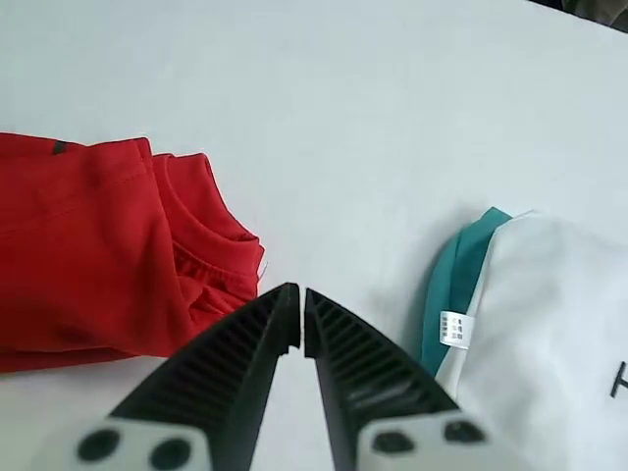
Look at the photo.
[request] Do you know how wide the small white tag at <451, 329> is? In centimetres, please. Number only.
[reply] 1.4
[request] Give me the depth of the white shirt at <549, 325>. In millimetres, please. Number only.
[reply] 194
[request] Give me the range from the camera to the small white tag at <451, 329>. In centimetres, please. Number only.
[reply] 19.1
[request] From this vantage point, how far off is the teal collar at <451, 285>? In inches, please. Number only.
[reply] 9.1
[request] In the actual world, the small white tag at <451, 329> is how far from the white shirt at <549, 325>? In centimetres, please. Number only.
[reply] 4.4
